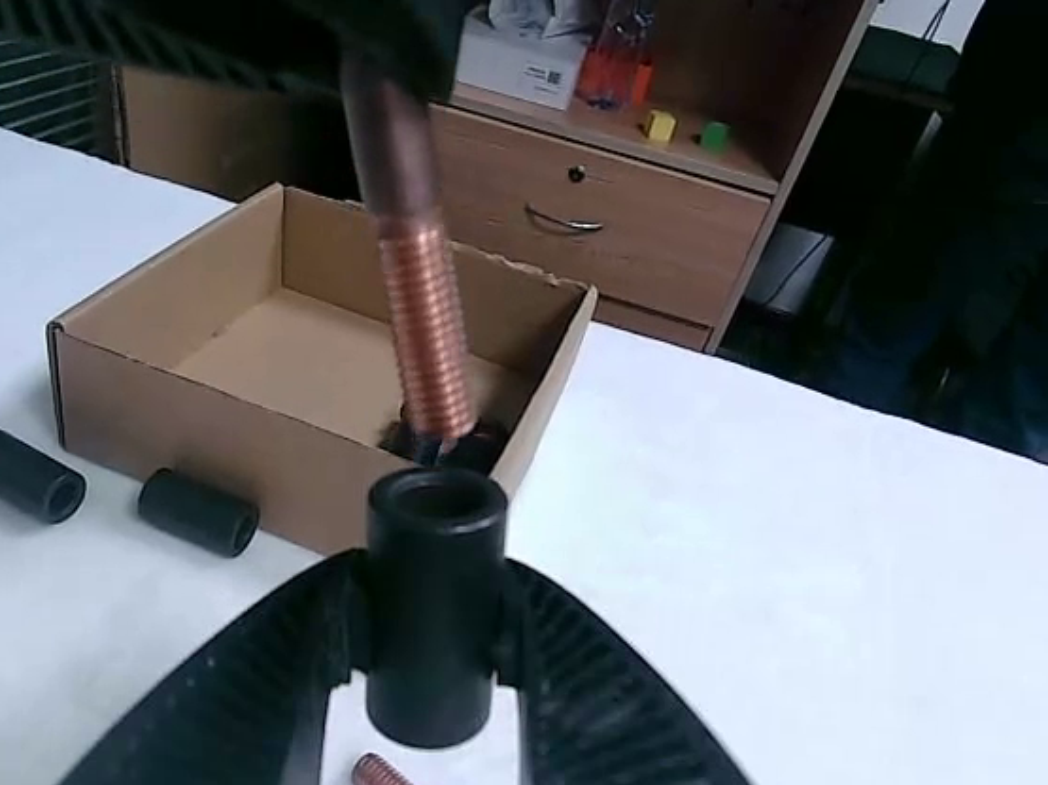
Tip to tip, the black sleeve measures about 4.5 cm.
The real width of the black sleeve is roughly 2.0 cm.
